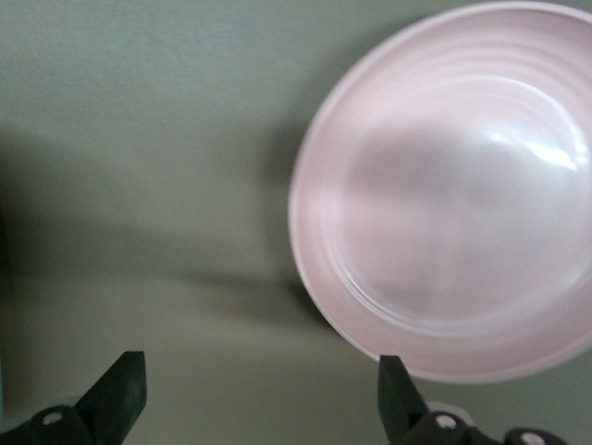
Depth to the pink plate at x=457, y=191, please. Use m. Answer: 0.226 meters
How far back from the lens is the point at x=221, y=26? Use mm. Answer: 203 millimeters
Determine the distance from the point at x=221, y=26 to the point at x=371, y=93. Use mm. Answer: 85 millimeters
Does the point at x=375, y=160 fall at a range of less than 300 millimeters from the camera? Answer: yep
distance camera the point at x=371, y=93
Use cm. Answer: 21.1 centimeters
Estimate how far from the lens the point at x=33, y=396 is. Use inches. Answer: 10.6 inches
